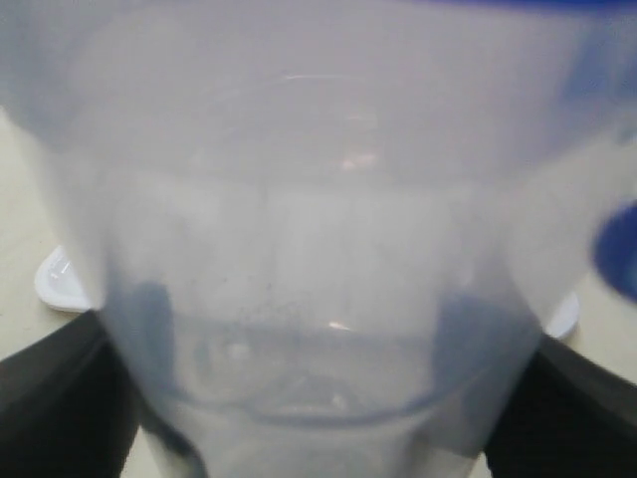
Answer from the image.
Operator: Report the depth value at the point at 598,321. Use inches.
Robot: Its depth is about 8.4 inches.
Operator: Distance of the point at 14,350 from the lens in inches?
Robot: 8.7 inches, roughly.
Operator: Is the point at 606,347 more in the foreground than the point at 36,262?
Robot: Yes.
Operator: Along the viewing direction, how far away is the point at 566,304 in inches?
Robot: 8.6 inches, roughly.
Operator: Give me the depth of the point at 634,342. Use inches.
Robot: Somewhere near 8.0 inches.
Operator: Need depth of the point at 60,313 from the camera. Use inches.
Robot: Approximately 9.4 inches.
